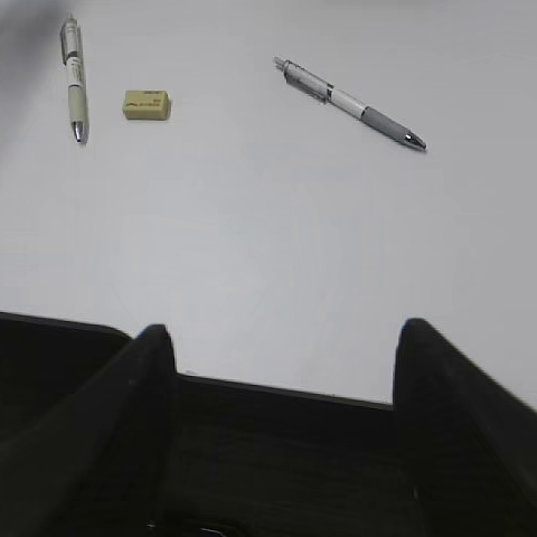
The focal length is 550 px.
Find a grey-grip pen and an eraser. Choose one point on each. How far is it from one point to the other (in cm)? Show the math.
Grey-grip pen: at (351, 105), depth: about 41.9 cm
Eraser: at (145, 105), depth: about 42.9 cm
Gap across the image: about 15.9 cm
Depth gap = 42.9 - 41.9 = 1.0 cm
Distance = sqrt(gap across the image^2 + depth gap^2) = sqrt(15.9^2 + 1.0^2) = 15.9 cm
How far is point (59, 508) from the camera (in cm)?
6.3
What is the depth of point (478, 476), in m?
0.08
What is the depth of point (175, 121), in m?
0.43
